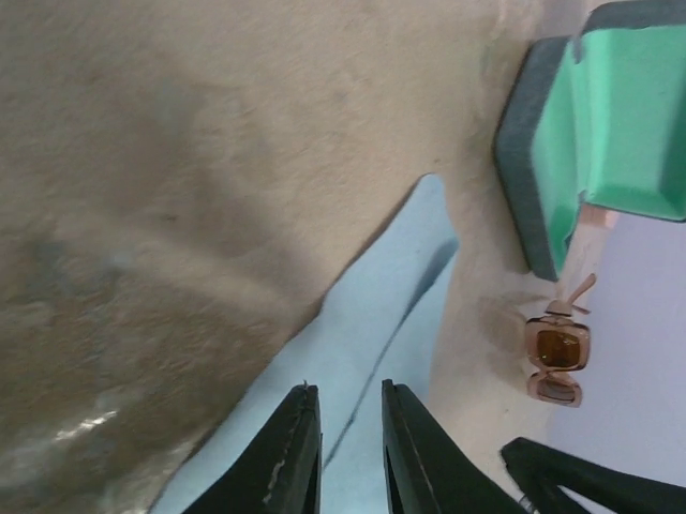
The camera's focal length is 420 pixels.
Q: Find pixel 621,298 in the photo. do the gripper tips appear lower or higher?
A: Lower
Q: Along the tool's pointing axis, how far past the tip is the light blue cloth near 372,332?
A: Approximately 4.2 centimeters
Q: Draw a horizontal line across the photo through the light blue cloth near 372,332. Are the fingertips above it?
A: No
